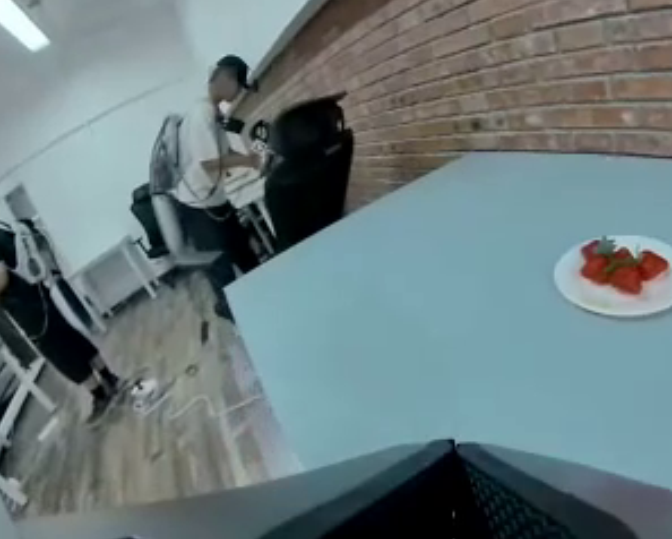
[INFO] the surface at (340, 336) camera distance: 43.8 centimetres
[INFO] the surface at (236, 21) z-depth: 188.4 centimetres
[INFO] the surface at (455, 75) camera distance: 86.0 centimetres
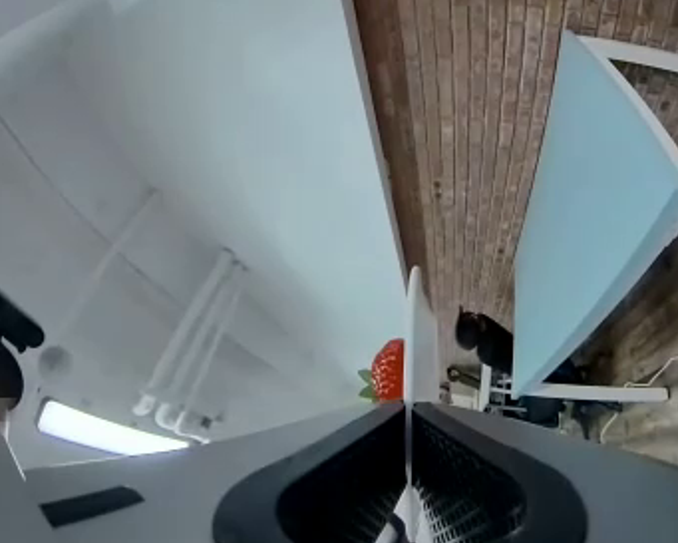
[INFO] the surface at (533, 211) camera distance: 104.6 centimetres
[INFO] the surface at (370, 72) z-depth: 98.3 centimetres
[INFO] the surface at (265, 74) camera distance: 99.6 centimetres
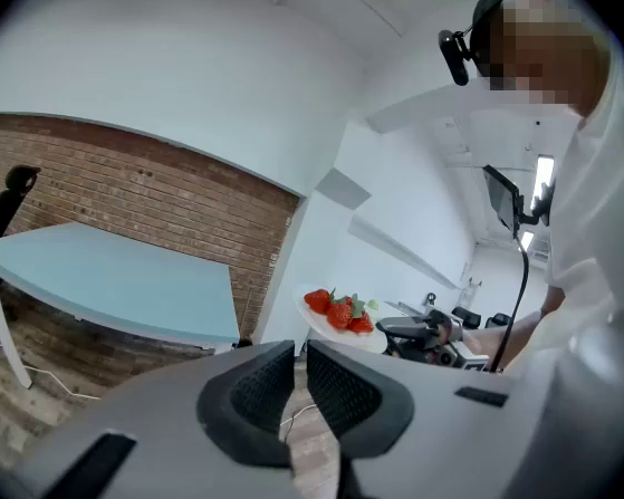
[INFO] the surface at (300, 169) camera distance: 112.5 centimetres
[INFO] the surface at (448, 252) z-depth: 282.8 centimetres
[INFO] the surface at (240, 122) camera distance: 85.4 centimetres
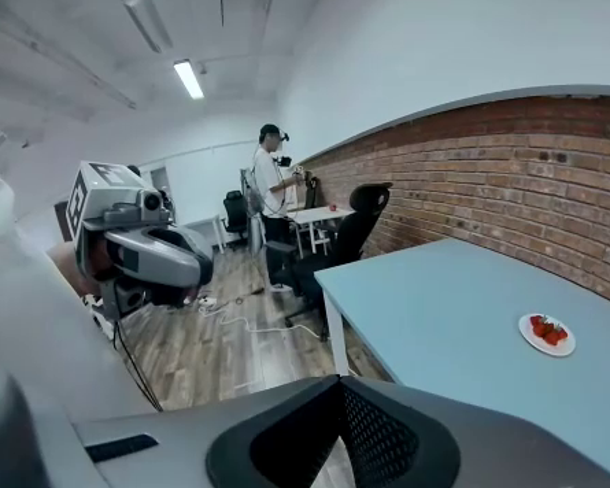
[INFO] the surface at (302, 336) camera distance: 147.5 centimetres
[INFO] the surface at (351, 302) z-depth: 56.8 centimetres
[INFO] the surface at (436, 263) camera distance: 70.0 centimetres
